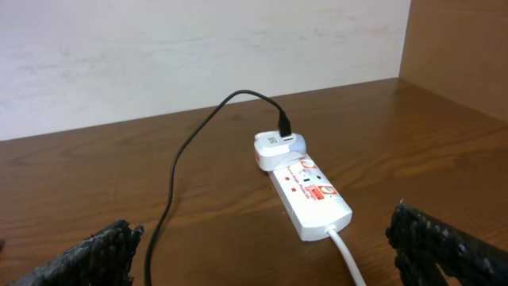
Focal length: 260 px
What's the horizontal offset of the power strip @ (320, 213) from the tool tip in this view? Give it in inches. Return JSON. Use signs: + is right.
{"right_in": 3.0}

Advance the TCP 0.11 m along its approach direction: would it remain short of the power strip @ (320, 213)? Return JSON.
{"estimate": true}

